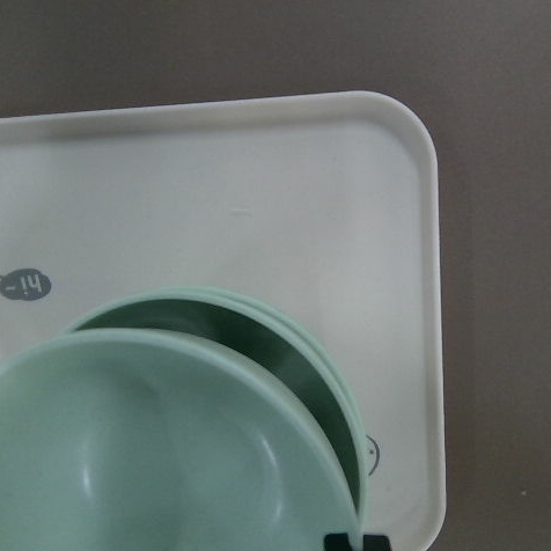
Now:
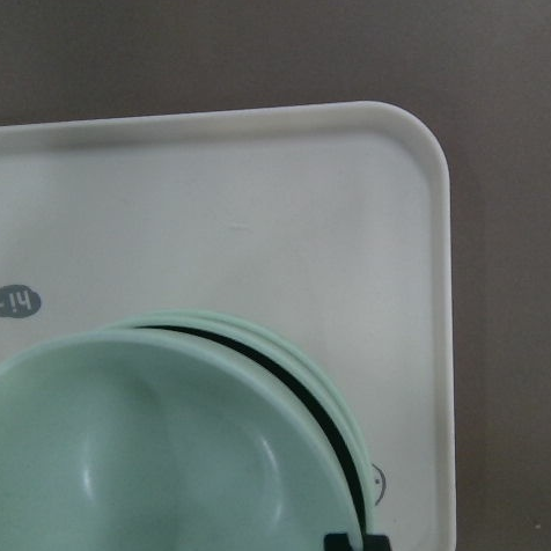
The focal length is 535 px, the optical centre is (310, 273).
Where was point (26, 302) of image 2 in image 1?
[36, 285]
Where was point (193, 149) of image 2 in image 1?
[194, 138]
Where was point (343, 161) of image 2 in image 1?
[336, 148]
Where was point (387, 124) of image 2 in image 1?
[378, 112]
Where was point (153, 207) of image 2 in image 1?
[156, 194]
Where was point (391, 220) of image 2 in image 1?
[383, 204]
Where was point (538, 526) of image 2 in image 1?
[523, 492]
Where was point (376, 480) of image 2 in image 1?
[371, 451]
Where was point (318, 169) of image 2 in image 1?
[313, 156]
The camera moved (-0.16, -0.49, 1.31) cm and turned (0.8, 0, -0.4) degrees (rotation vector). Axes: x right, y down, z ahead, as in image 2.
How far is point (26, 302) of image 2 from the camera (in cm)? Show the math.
Same point in image 1: (36, 285)
Lens distortion: small
With the camera's turn undone = (36, 285) rotated by (-0.8, 0, 0.4) degrees = (36, 291)
Disparity in y = 291 - 302 = -11 px
Pixels from centre = 291 - 273 = 18 px
Depth = (focal length * move down - pixels from centre * move ahead) / disparity = (535 * (-0.49) - 18 * 1.31) / (-11) = (-262.15 - 23.58) / (-11) = -285.73 / (-11) = 26.0 cm
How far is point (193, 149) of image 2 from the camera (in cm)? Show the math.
Same point in image 1: (194, 138)
Lens distortion: small
With the camera's turn undone = (194, 138) rotated by (-0.8, 0, 0.4) degrees = (195, 145)
Disparity in y = 145 - 149 = -4 px, too small to triangulate
Estimated depth ~ 23.8 cm
